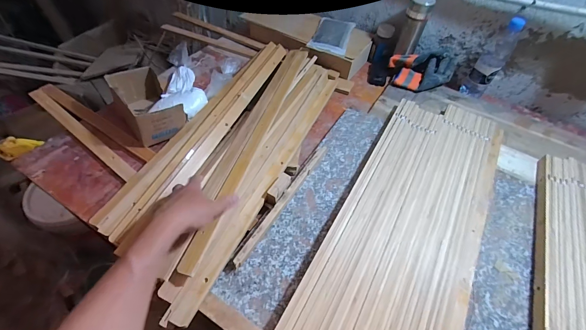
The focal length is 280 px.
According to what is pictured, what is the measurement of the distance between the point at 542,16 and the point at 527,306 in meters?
0.659

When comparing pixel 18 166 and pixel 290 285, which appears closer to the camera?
pixel 290 285

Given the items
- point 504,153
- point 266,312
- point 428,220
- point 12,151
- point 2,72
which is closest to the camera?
point 266,312

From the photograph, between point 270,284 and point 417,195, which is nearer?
point 270,284

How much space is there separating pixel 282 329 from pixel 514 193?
569 mm

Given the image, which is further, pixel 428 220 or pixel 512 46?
pixel 512 46

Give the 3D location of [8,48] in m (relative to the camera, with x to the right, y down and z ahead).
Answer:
(-1.390, -0.566, 1.371)

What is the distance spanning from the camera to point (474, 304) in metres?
0.477

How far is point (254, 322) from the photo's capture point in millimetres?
442

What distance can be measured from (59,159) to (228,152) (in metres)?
0.379

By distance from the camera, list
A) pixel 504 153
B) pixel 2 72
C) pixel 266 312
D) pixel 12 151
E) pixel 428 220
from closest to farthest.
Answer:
pixel 266 312
pixel 428 220
pixel 12 151
pixel 504 153
pixel 2 72

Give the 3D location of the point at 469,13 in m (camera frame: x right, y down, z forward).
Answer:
(0.476, -0.409, 0.759)

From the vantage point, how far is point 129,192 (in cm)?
55.7

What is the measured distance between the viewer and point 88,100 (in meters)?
1.367

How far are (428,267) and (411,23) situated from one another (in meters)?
0.644

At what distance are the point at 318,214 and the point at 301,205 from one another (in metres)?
0.039

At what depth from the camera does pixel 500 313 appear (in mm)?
471

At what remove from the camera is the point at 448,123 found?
27.74 inches

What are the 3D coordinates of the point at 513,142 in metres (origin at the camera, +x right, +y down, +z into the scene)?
(0.569, -0.059, 0.725)

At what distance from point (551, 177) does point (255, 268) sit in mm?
664

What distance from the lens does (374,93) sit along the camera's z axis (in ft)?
2.705

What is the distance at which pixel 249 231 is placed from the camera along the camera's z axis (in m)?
0.530

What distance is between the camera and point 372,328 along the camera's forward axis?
1.378ft
